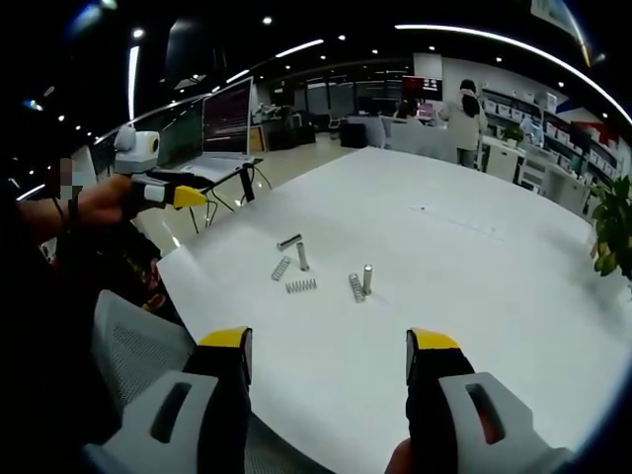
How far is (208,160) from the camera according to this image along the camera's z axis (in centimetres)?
62.0

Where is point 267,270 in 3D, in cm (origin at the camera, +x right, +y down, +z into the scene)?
(-11.0, 5.6, 39.3)

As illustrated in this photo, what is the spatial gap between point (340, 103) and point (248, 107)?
17.347 ft

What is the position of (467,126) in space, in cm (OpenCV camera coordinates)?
(163.1, -129.9, 168.7)

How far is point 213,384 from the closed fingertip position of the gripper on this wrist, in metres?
0.085

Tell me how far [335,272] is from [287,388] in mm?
218

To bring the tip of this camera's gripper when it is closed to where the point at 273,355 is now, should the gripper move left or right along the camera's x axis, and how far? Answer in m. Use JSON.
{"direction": "left", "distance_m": 0.075}

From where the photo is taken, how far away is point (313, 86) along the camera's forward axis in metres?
4.453

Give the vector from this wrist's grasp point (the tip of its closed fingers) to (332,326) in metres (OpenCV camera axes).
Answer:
(0.008, 0.062, 0.162)

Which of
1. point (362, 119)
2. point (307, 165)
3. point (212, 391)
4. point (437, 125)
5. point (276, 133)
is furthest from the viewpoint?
point (276, 133)

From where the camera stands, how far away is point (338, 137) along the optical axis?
484.9 centimetres

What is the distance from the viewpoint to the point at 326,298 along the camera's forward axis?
32.9 centimetres

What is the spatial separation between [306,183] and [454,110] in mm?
2191

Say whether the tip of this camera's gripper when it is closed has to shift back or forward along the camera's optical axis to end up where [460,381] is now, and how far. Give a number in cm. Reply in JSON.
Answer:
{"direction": "back", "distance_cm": 7.7}

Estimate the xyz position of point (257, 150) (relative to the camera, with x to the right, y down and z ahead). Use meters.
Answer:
(-1.642, -2.239, 4.632)

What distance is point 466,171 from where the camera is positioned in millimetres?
795

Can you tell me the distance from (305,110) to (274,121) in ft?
3.479

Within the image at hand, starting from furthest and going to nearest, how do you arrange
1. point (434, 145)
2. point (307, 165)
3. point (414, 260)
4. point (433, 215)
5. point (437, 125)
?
point (307, 165)
point (437, 125)
point (434, 145)
point (433, 215)
point (414, 260)

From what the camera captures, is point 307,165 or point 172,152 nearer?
point 307,165

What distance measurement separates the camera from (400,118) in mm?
1977

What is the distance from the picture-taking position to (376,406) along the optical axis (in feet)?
0.610

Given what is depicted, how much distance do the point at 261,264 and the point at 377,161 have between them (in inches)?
29.35

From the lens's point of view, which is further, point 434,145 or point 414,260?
point 434,145

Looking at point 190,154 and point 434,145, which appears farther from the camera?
point 190,154

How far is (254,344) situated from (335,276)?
0.588ft

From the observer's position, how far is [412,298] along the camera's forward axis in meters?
0.310

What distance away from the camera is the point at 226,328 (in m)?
0.290
